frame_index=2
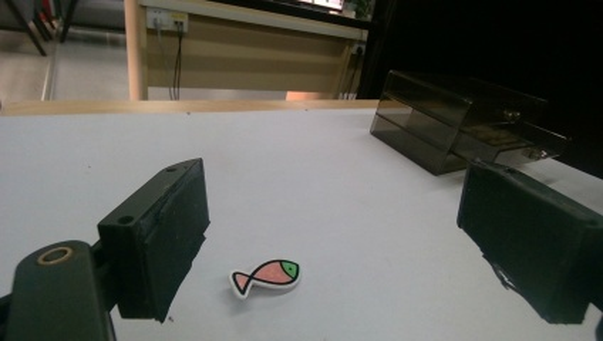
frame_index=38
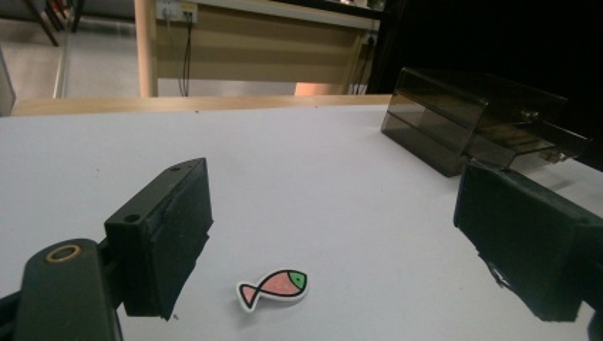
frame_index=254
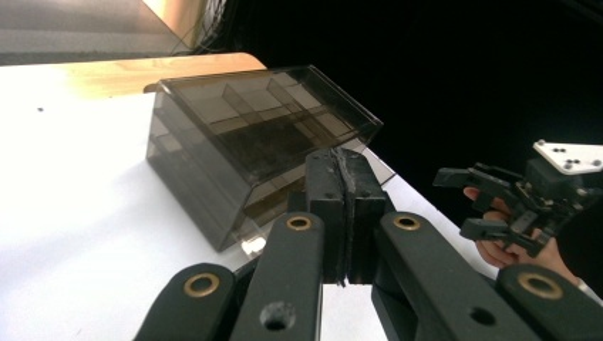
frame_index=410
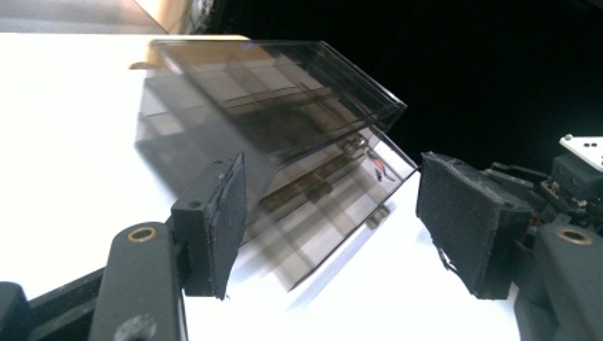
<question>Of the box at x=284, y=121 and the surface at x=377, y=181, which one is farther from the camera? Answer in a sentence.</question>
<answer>I'd go with the surface at x=377, y=181.</answer>
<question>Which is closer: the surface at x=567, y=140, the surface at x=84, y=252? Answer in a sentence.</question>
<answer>That would be the surface at x=84, y=252.</answer>
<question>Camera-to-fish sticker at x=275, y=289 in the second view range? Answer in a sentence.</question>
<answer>It's about 0.201m away.</answer>
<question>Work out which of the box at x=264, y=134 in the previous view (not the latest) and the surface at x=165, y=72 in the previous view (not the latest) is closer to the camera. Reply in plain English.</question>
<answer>The box at x=264, y=134 in the previous view (not the latest), it seems.</answer>
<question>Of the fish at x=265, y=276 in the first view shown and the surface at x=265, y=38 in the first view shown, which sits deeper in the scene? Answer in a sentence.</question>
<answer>It's the surface at x=265, y=38 in the first view shown.</answer>
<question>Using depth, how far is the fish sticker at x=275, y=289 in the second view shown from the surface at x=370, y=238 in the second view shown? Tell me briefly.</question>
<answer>Just about 0.108m.</answer>
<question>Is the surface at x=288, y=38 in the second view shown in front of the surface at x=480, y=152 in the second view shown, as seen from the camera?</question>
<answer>no</answer>
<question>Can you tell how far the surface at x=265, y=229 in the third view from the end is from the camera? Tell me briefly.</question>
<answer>Close to 0.256m.</answer>
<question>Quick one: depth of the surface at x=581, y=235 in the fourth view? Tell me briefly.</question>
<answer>Maybe 0.062m.</answer>
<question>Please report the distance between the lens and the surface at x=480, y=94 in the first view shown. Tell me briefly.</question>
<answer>Roughly 0.412m.</answer>
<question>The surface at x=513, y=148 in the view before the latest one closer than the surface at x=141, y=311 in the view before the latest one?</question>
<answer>no</answer>
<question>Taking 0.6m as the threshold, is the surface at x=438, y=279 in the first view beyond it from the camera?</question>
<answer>no</answer>
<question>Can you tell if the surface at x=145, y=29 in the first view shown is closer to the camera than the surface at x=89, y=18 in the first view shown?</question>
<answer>yes</answer>
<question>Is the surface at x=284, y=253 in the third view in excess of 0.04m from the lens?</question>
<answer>yes</answer>
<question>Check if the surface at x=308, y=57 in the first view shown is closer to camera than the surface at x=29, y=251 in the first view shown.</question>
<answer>no</answer>
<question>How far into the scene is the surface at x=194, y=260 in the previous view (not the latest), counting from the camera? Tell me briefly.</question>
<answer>Approximately 0.283m.</answer>
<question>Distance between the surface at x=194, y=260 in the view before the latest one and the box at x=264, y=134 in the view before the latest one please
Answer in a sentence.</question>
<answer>My estimate is 0.132m.</answer>
